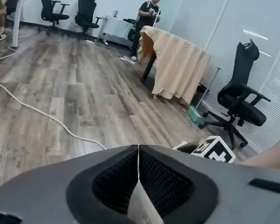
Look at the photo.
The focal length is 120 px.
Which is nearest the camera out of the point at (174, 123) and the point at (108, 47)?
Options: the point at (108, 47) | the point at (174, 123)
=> the point at (174, 123)
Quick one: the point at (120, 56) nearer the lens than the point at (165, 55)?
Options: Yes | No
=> No
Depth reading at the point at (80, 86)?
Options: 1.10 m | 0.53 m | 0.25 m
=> 1.10 m
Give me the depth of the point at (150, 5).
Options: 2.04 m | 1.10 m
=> 2.04 m
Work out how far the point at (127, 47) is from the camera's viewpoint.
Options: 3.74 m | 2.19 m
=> 3.74 m
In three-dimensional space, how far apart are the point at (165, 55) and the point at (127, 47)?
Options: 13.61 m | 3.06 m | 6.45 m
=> 3.06 m
